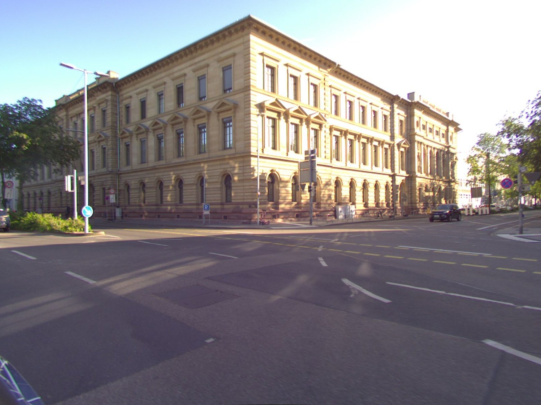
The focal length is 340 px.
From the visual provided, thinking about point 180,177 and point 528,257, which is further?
point 180,177

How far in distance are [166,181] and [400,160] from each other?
33466 millimetres

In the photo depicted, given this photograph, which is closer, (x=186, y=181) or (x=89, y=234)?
(x=89, y=234)

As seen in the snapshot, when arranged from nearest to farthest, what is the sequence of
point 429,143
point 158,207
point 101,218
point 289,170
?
point 289,170 → point 158,207 → point 101,218 → point 429,143

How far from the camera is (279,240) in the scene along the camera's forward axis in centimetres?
1427

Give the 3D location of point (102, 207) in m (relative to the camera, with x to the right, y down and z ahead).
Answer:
(-20.77, 0.57, 42.09)

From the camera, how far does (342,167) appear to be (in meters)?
37.6

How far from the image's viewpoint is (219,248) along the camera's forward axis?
11.4 meters

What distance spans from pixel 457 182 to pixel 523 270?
2620 inches

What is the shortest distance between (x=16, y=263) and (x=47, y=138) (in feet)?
69.4

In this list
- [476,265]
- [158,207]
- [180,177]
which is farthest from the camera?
[158,207]

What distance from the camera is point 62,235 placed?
1823 cm

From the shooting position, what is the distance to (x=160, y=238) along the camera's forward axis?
15941 mm

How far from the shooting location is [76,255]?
10.2 m

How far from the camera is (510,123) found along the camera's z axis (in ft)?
123

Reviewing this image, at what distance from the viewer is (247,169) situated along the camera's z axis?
27903 mm

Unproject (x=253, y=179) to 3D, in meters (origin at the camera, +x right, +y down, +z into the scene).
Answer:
(-1.42, -1.86, 27.83)

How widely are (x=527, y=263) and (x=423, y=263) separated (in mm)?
2370

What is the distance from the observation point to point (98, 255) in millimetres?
10331

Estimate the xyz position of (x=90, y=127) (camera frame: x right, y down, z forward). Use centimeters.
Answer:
(-2438, -988, 4588)

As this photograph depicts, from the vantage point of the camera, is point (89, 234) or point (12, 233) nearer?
point (89, 234)

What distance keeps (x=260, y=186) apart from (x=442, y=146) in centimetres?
4497

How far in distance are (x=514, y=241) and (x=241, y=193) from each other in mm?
19074
